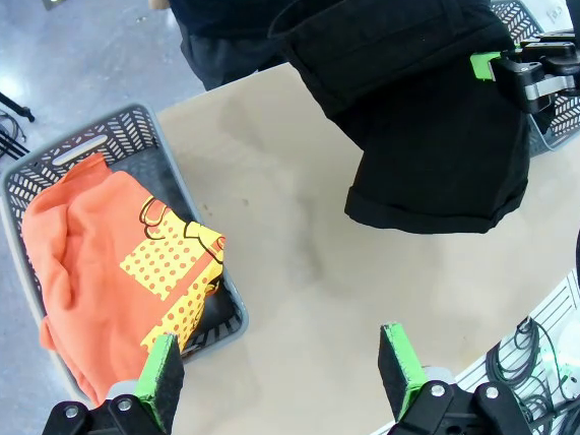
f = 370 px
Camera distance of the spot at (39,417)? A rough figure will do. Roughly 1.11m.
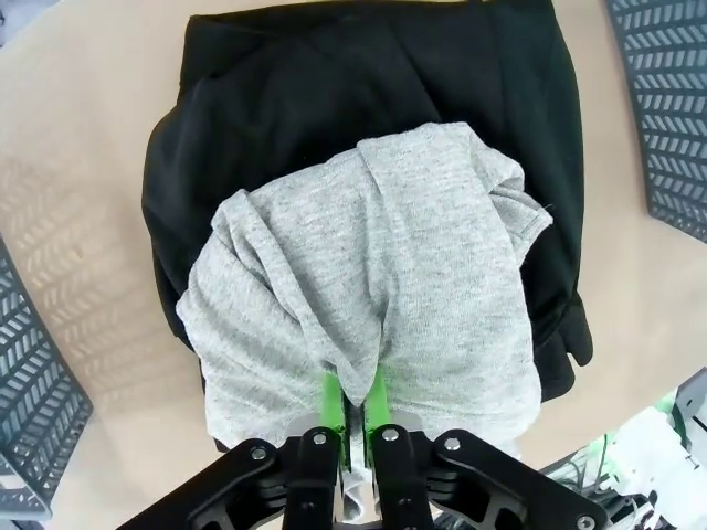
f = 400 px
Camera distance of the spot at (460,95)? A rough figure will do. Roughly 0.14m.
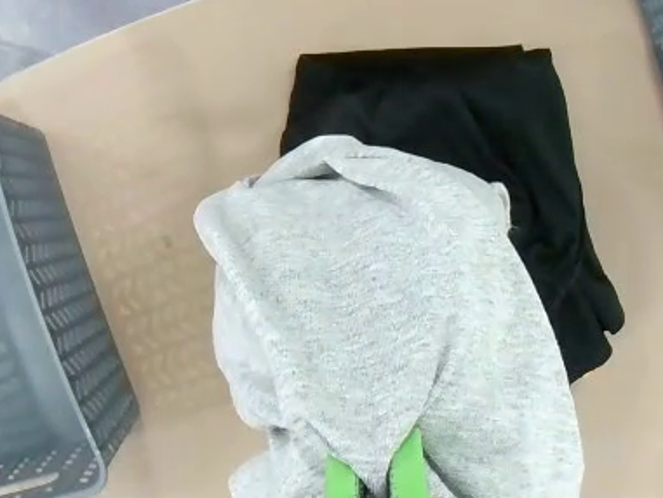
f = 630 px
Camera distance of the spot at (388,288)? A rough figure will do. Roughly 0.16m.
